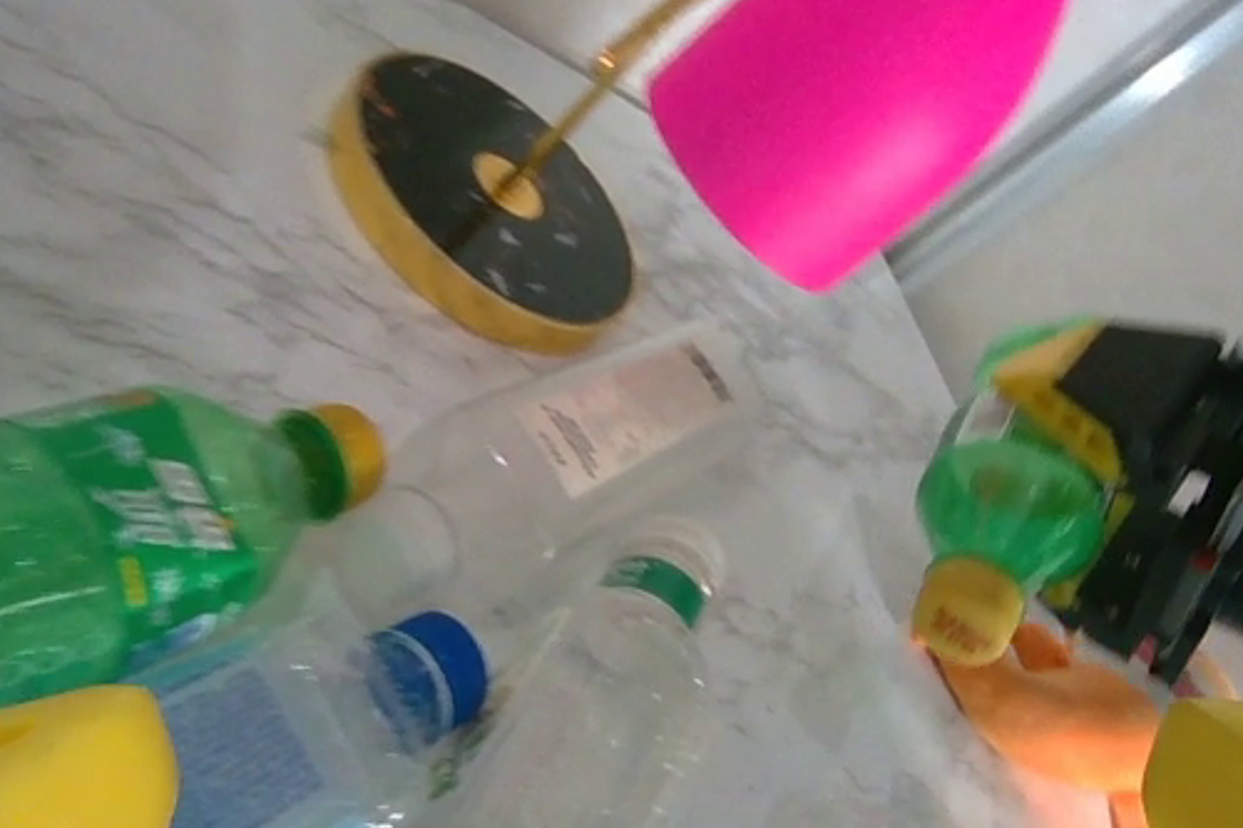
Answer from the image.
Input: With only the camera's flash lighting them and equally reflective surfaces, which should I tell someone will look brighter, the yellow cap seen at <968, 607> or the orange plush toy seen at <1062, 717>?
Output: the yellow cap
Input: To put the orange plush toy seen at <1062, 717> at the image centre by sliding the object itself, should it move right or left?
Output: left
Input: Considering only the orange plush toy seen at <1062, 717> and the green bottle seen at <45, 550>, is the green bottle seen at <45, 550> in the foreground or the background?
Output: the foreground
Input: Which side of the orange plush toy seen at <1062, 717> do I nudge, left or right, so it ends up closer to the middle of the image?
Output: right
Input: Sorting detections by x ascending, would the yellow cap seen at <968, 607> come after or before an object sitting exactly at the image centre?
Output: after
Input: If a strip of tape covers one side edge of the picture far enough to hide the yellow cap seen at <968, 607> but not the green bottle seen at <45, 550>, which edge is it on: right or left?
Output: right
